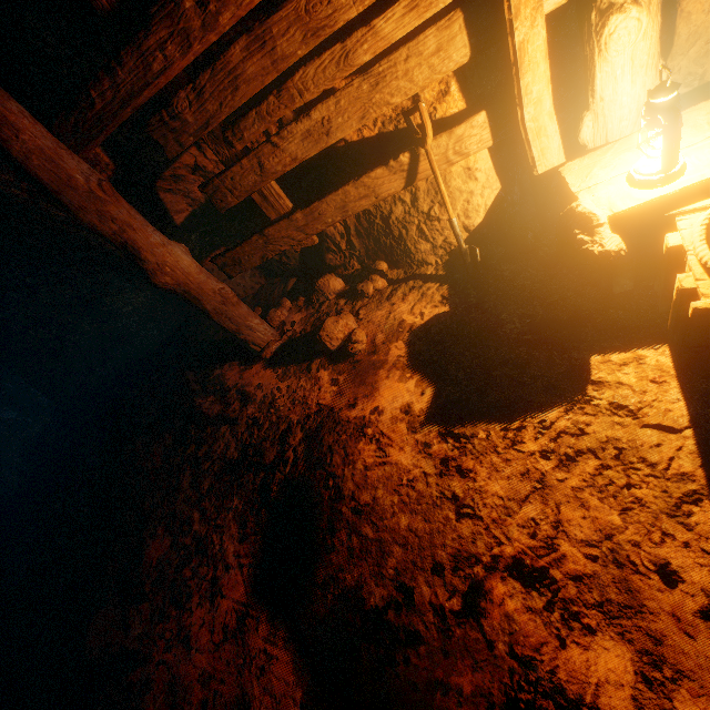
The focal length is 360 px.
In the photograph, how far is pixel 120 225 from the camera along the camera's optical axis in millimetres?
2770

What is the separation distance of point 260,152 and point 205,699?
361cm

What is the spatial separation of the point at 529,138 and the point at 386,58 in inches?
39.0

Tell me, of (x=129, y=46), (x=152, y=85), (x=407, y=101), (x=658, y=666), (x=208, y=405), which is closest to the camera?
(x=658, y=666)

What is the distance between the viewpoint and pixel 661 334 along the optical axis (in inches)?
77.8

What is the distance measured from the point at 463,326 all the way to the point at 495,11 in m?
1.79

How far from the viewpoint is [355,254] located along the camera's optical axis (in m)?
3.70

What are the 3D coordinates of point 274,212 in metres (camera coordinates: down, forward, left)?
(-1.18, 2.94, 0.67)

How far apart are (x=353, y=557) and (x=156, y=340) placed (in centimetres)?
468

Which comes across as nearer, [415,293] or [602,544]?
[602,544]

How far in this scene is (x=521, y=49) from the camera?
1.88 metres

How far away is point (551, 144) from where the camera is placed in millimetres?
2250

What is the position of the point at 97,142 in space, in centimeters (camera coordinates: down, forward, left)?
(-149, 250, 181)

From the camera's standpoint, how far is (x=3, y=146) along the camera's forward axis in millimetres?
2260

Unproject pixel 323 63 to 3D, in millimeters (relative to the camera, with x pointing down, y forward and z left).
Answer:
(-1737, 2117, 189)

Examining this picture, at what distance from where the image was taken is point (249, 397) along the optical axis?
369 cm

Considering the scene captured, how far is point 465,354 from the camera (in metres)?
2.42

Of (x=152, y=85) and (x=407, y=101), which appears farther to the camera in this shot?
(x=407, y=101)

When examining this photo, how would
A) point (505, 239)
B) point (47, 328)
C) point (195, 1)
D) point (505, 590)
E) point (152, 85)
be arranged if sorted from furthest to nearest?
point (47, 328), point (505, 239), point (152, 85), point (195, 1), point (505, 590)

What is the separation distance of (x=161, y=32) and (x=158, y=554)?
372 centimetres

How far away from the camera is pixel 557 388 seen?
2.03 metres

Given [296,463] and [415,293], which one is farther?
[415,293]

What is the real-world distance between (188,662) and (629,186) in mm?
4010
